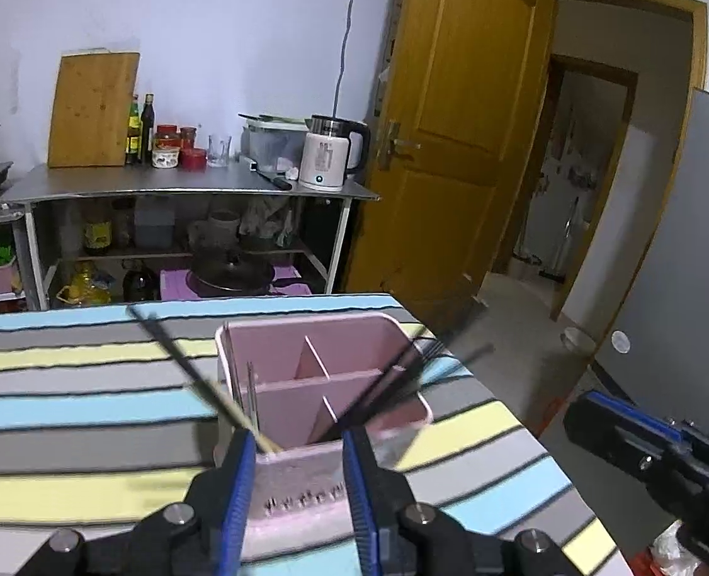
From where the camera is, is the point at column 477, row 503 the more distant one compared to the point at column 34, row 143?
no

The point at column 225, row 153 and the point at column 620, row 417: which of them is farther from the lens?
the point at column 225, row 153

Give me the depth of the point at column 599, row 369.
83.9 centimetres

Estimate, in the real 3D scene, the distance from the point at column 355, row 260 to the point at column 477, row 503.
124.5 centimetres

